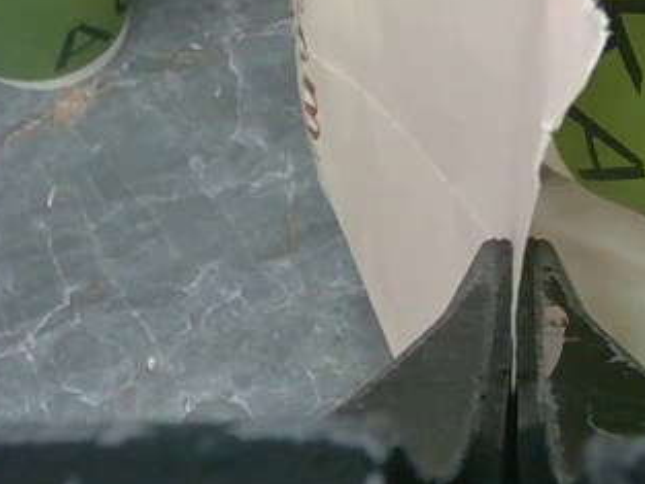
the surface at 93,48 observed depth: 34.5 centimeters
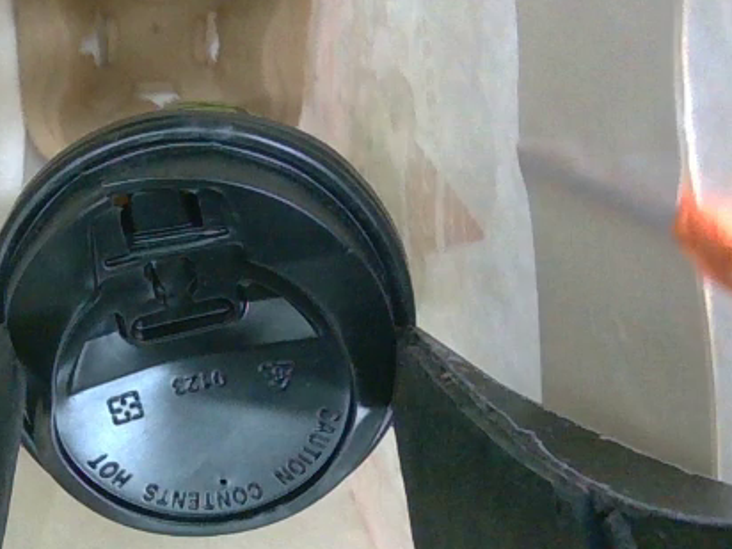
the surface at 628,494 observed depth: 7.6 centimeters
